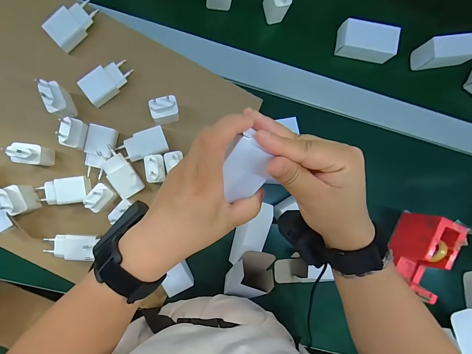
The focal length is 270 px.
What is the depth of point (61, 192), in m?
0.404
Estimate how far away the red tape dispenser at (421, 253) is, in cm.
44.5
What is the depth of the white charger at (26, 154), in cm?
38.7
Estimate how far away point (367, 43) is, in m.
0.435
